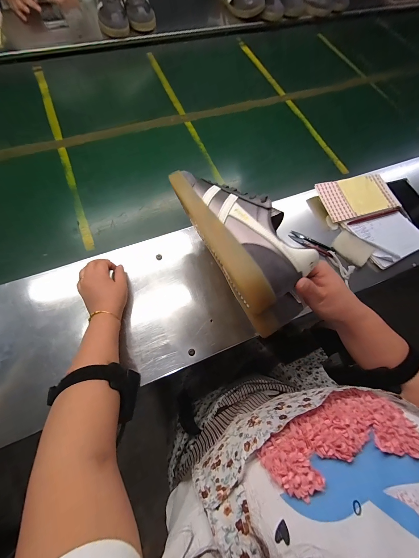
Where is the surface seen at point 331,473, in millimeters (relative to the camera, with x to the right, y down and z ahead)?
(87, 138, 165)

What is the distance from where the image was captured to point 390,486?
0.497 ft

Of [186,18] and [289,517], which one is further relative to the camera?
[186,18]

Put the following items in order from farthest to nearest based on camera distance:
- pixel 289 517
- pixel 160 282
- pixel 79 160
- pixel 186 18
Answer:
1. pixel 186 18
2. pixel 79 160
3. pixel 160 282
4. pixel 289 517

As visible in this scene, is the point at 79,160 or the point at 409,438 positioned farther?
the point at 79,160

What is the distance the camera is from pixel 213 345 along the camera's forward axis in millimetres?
423

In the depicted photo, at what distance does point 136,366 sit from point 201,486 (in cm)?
25.1

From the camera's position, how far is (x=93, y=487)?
0.210 meters

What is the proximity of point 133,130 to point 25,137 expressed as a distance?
721 millimetres

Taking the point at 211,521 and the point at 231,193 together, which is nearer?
the point at 211,521

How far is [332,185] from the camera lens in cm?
55.3

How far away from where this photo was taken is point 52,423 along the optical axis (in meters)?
0.240

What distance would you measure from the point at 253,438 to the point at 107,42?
46.37 inches

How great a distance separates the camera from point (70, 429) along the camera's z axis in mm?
234

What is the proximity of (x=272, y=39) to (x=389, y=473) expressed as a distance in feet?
4.376

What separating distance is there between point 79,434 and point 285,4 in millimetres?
1454

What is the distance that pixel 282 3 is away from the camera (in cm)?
88.7

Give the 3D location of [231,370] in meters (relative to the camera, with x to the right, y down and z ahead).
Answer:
(0.050, 0.212, 0.541)

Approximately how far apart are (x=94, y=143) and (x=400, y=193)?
820 millimetres

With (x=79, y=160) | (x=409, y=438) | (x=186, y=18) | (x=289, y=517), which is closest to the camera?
(x=289, y=517)

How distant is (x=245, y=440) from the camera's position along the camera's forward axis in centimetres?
18.9

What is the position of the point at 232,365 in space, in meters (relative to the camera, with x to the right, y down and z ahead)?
(0.054, 0.202, 0.543)

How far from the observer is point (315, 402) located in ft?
0.671
